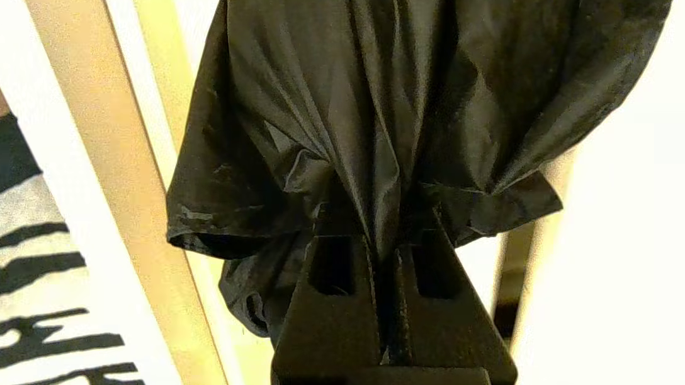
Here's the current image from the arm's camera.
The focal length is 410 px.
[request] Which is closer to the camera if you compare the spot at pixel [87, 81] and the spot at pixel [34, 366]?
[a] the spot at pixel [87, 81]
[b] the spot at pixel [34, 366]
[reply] [a] the spot at pixel [87, 81]
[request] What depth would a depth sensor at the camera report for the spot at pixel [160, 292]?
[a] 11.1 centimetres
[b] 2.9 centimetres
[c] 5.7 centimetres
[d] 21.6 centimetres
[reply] [d] 21.6 centimetres
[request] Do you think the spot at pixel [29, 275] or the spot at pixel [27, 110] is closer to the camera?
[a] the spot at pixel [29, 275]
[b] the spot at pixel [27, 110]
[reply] [b] the spot at pixel [27, 110]
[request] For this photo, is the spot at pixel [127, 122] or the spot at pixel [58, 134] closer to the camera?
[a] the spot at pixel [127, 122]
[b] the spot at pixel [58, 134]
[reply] [b] the spot at pixel [58, 134]
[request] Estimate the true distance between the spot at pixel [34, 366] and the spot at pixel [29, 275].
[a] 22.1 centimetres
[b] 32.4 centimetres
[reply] [a] 22.1 centimetres
